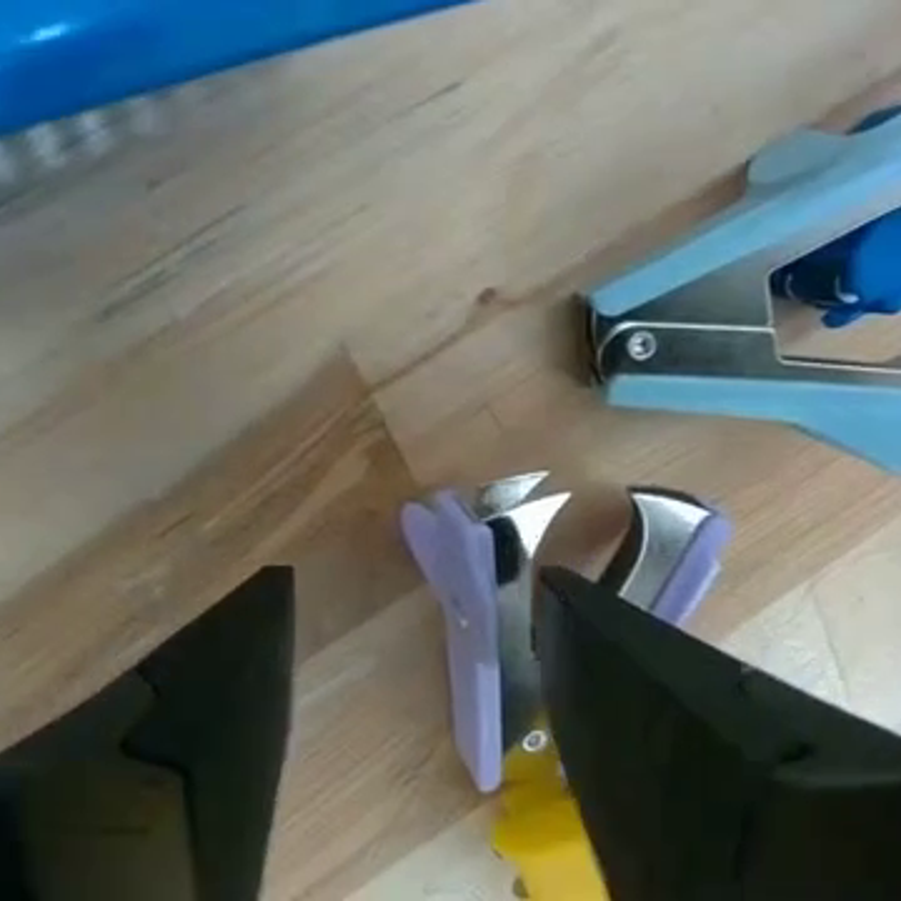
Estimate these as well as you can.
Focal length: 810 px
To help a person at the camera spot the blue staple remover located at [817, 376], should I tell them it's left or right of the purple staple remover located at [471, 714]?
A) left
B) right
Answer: B
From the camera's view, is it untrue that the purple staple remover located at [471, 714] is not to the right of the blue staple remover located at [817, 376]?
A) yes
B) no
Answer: B
